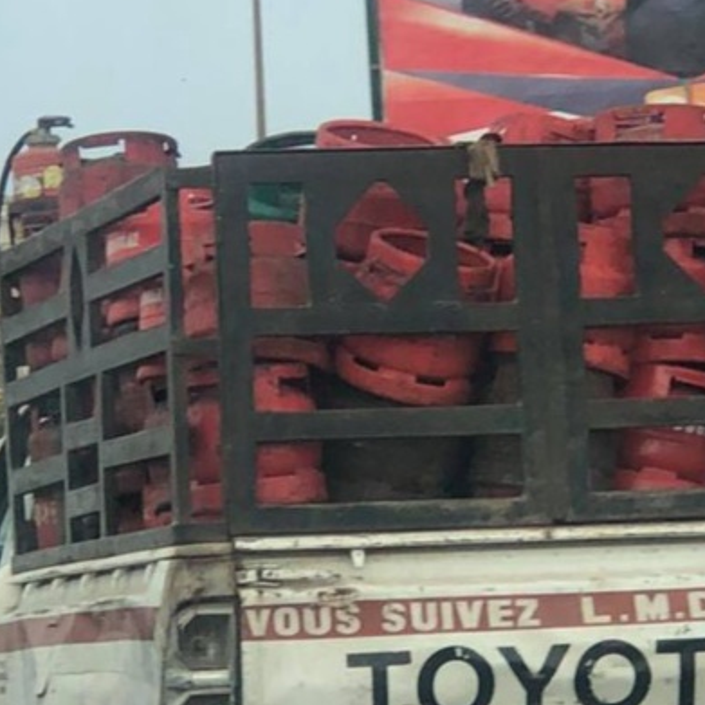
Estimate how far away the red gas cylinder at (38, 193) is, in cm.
833.6
